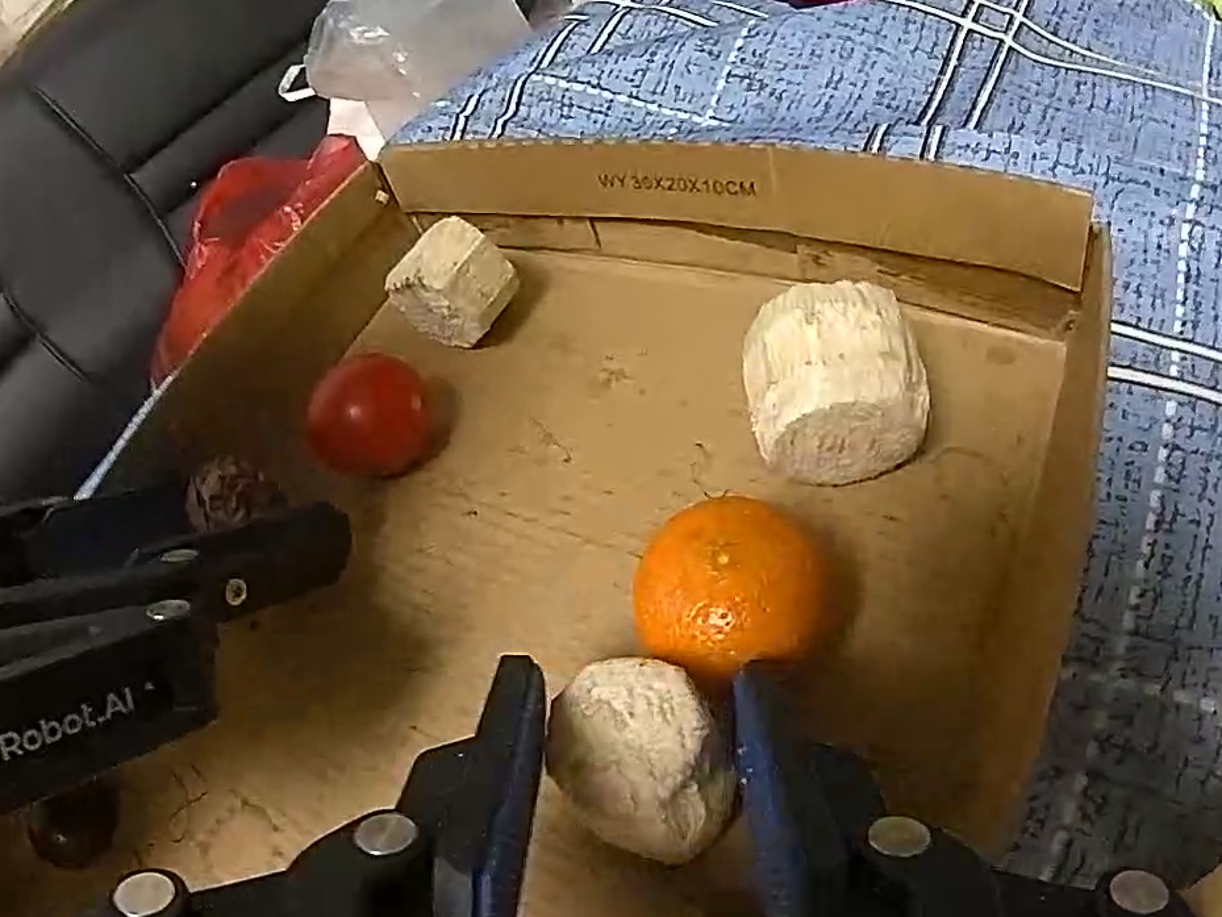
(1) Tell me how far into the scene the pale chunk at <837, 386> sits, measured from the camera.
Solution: Looking through the camera, the pale chunk at <837, 386> is about 13.6 cm away.
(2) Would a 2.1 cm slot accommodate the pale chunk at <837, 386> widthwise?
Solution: No
